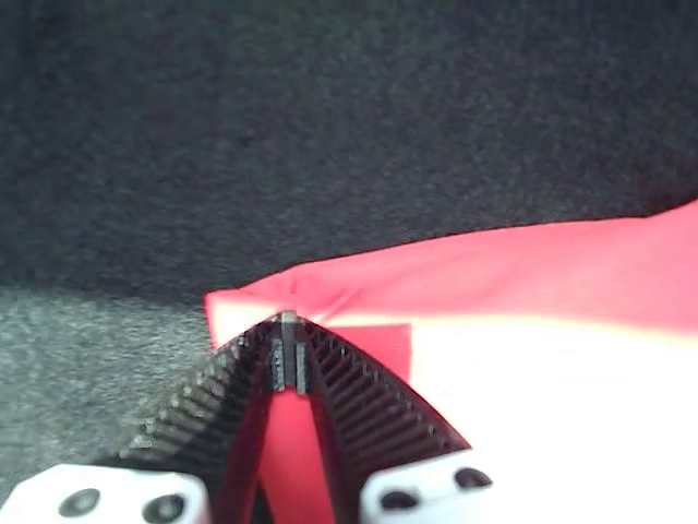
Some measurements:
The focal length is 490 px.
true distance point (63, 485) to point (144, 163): 3.3 inches
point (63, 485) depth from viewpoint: 2.8 inches
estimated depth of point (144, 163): 5.2 inches
